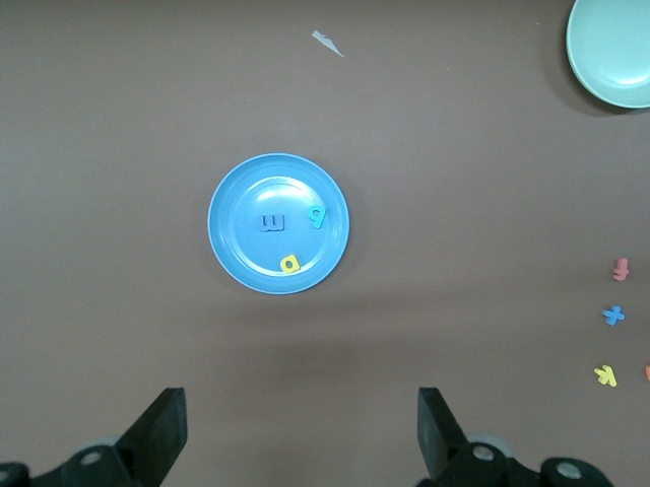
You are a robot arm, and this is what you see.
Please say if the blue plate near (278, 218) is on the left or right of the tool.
I'd say left.
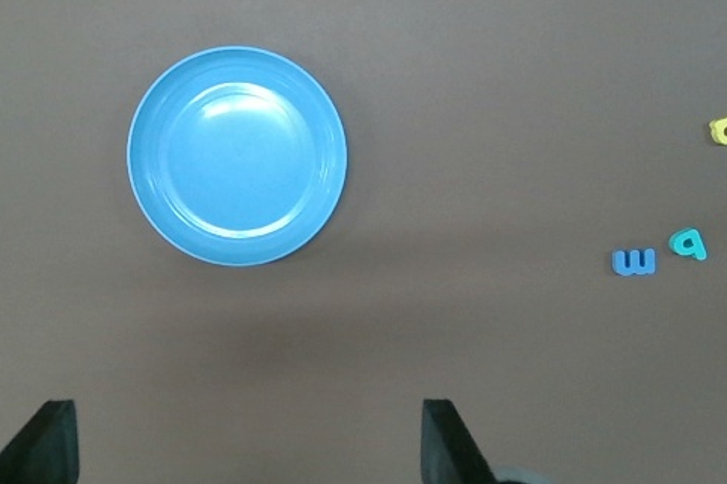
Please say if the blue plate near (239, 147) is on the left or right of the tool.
I'd say left.
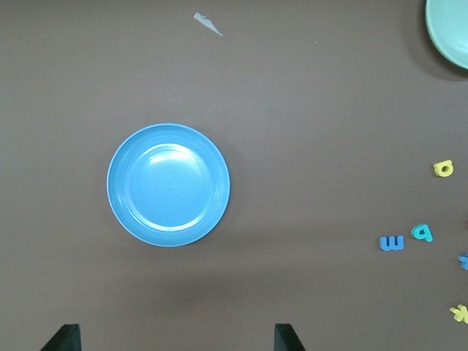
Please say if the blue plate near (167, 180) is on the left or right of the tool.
I'd say left.
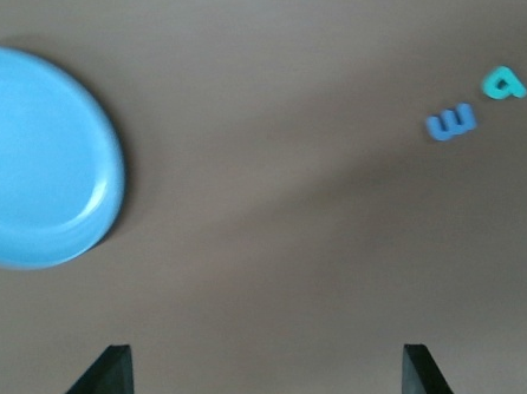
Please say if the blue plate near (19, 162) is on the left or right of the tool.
I'd say left.
